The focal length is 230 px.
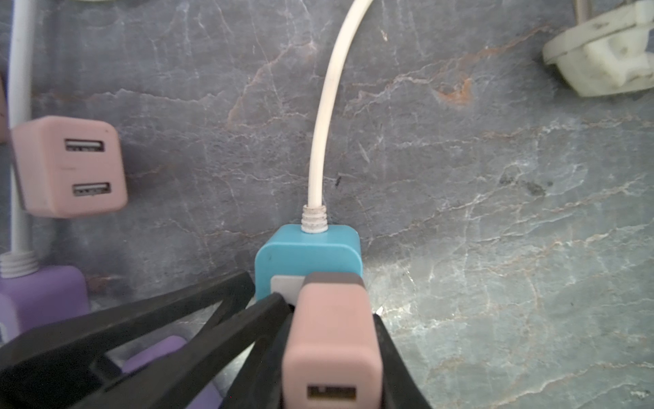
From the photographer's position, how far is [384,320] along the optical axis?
0.14 meters

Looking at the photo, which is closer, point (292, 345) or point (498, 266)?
point (292, 345)

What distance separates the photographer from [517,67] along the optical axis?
12.0cm

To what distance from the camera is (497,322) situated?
0.14m

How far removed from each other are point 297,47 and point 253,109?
1.52 inches

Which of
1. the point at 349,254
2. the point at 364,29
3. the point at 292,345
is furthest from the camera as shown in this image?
the point at 364,29

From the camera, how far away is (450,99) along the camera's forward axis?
123 millimetres

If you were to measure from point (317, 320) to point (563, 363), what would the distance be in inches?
6.75

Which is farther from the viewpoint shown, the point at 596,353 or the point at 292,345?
the point at 596,353

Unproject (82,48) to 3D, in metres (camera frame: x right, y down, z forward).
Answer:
(-0.135, -0.076, 0.125)

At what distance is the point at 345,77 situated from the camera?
123 millimetres

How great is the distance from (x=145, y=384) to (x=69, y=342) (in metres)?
0.04

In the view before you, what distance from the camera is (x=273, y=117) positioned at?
126mm

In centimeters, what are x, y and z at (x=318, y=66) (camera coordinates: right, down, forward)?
(-0.6, -6.5, 12.3)

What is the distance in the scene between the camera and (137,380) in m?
0.06

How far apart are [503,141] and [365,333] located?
0.398 ft

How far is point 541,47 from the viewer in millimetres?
118

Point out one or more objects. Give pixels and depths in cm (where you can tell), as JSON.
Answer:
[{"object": "pink square USB charger plug", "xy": [332, 350], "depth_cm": 5.8}, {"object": "teal plastic power strip", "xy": [304, 251], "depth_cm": 10.1}, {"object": "white cord", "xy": [324, 123]}, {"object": "grey marbled tabletop", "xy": [496, 212], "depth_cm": 12.9}]
